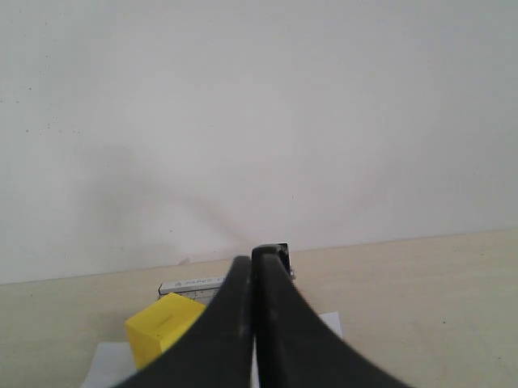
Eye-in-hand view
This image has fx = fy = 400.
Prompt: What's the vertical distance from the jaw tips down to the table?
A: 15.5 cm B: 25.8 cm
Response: B: 25.8 cm

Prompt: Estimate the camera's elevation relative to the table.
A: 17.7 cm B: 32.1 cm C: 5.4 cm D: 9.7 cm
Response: B: 32.1 cm

